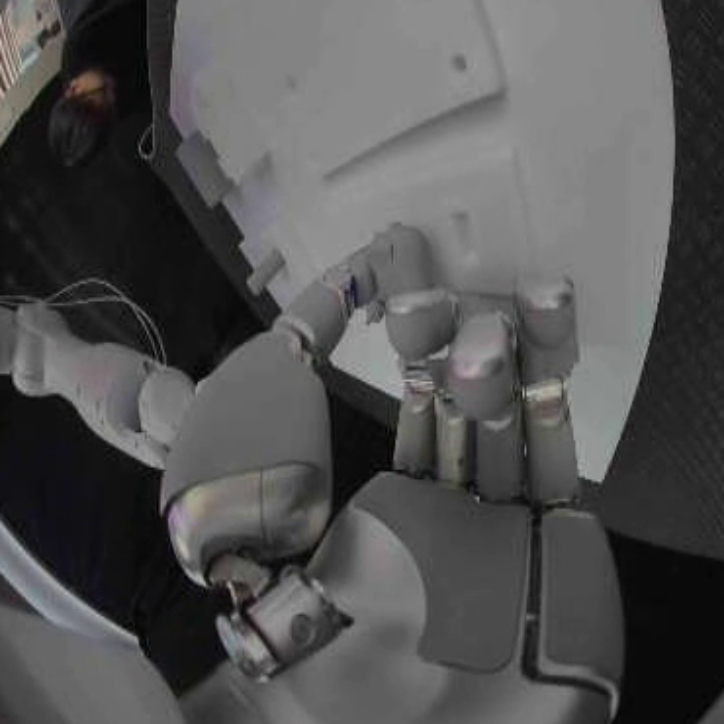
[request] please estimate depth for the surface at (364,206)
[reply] 0.125 m
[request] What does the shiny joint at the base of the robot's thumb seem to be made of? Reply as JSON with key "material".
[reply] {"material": "metal"}
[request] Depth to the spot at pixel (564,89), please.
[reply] 0.044 m
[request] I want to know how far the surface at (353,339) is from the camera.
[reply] 0.286 m
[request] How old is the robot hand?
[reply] Can't tell from the photo.
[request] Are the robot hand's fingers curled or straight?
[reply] The robot hand's fingers are curled.
